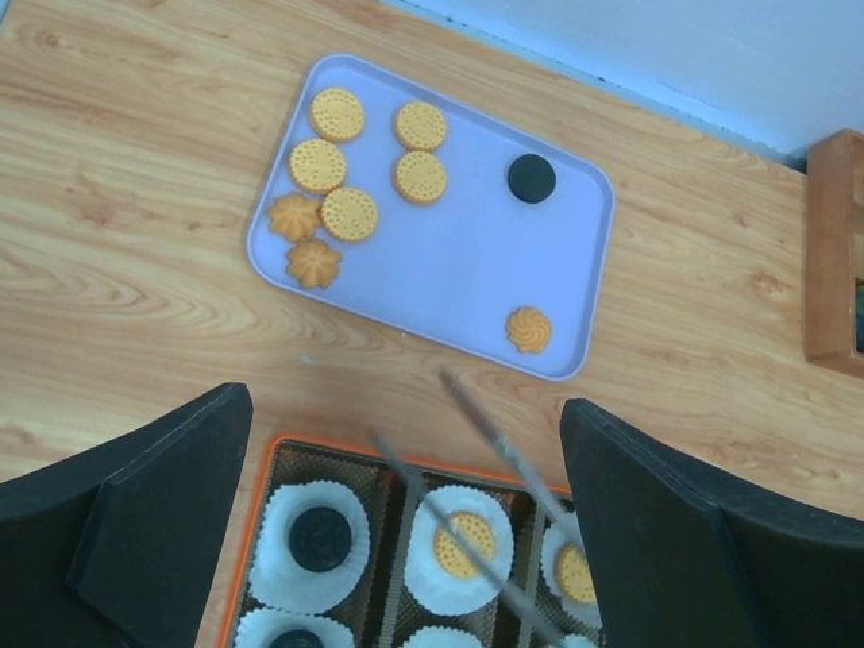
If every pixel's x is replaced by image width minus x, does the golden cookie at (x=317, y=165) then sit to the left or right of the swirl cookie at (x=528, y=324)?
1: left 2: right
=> 2
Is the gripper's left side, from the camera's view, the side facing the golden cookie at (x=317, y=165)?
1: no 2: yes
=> 2
